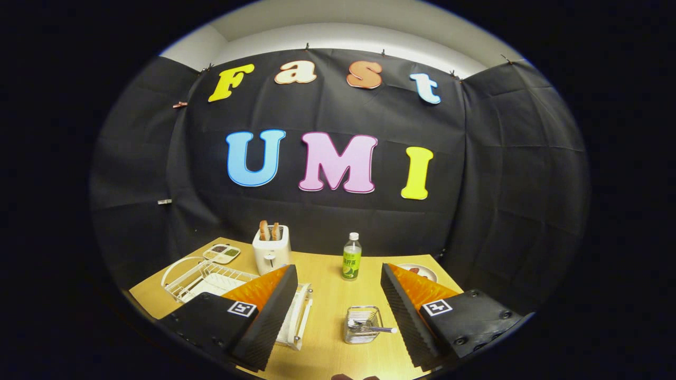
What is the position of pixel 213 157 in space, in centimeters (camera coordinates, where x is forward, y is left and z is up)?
(69.3, 67.6, 23.8)

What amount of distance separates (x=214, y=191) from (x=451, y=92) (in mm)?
1540

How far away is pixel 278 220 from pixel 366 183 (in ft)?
1.491

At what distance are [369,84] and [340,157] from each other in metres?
0.481

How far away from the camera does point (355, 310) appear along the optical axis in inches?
15.24

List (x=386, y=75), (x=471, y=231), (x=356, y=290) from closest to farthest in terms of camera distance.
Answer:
(x=356, y=290) < (x=386, y=75) < (x=471, y=231)

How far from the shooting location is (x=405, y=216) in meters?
0.824

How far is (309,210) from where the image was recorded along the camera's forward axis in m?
0.771

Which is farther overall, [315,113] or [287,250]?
[315,113]

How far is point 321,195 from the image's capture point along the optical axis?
76.4 centimetres

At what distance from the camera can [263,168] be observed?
72.5 cm

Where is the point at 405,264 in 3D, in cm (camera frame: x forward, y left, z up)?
(62.9, -25.5, -31.5)

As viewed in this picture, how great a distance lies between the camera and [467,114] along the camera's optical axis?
2.452ft

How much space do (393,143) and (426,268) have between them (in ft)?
2.130

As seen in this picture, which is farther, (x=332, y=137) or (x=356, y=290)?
(x=332, y=137)

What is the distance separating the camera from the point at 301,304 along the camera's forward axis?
34.0cm

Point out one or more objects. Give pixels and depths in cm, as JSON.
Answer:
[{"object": "table", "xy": [327, 295], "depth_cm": 46.1}]

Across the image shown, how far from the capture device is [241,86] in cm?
63.4
